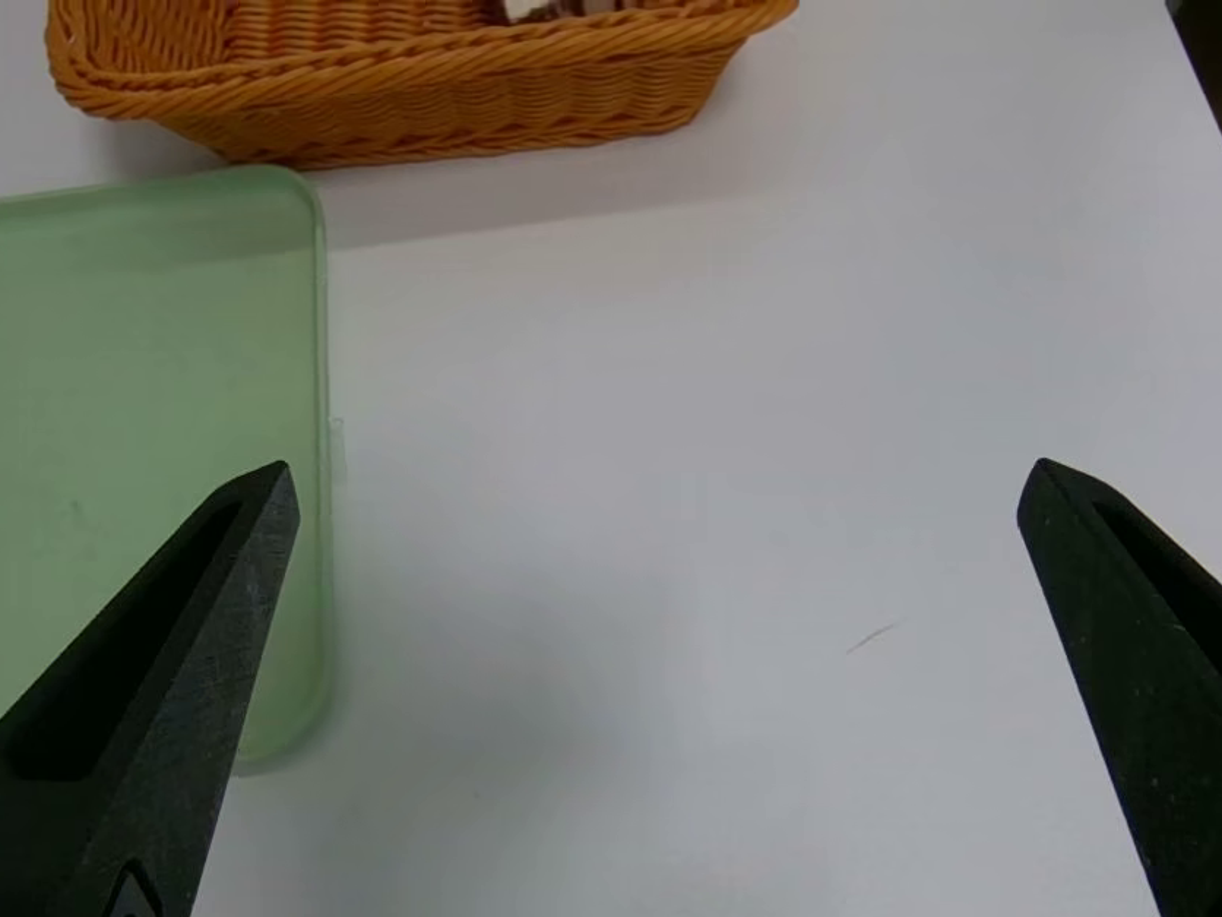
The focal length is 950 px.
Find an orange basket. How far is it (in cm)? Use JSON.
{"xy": [303, 82], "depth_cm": 35.0}
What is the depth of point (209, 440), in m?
0.396
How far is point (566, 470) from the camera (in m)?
0.383
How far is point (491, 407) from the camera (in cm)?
39.5
